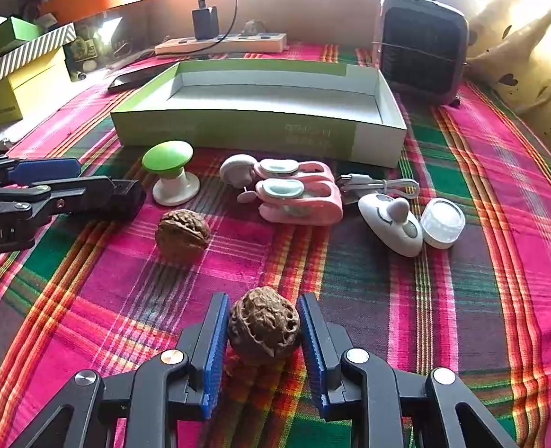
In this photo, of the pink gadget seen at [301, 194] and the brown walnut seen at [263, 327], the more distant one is the pink gadget.
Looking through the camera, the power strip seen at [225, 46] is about 18in away.
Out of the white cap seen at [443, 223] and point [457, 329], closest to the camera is point [457, 329].
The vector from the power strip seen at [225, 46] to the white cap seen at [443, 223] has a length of 19in.
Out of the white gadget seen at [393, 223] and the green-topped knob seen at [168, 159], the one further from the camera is the green-topped knob.
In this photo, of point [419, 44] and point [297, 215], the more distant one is point [419, 44].
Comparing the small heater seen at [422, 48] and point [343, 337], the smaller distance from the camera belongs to point [343, 337].
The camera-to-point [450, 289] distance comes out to 5in.
